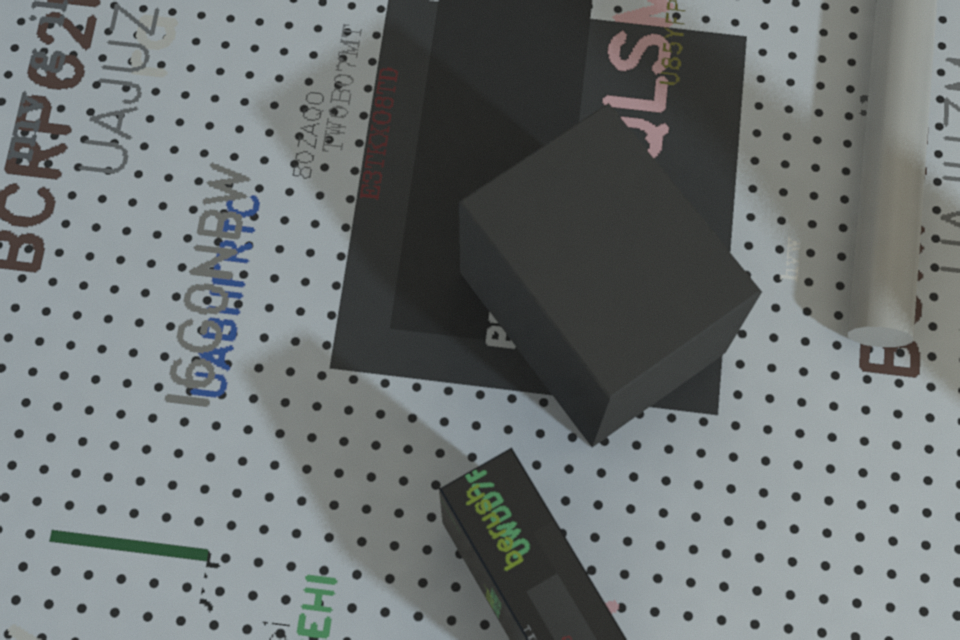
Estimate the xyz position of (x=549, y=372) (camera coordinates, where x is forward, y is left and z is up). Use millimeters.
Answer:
(554, -26, -20)

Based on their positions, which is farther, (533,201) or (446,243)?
(446,243)

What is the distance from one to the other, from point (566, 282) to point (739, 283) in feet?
0.197

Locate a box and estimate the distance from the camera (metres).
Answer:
(602, 273), 0.508 metres

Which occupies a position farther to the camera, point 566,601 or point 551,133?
point 551,133

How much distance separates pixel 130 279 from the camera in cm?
58.9

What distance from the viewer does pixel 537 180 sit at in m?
0.518

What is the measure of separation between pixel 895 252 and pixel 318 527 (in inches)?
9.70

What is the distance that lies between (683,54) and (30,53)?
276 mm

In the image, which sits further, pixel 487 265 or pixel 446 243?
pixel 446 243

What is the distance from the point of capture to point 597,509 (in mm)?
562

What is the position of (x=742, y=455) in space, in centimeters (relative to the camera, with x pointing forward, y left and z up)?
(56.9, -10.2, -5.3)

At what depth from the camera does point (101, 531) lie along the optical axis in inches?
21.98

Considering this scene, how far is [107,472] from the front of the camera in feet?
1.854

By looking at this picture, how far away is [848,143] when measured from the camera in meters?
0.608

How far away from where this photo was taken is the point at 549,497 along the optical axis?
1.848 feet

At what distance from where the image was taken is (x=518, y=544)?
0.486 m

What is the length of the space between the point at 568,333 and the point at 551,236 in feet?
0.118
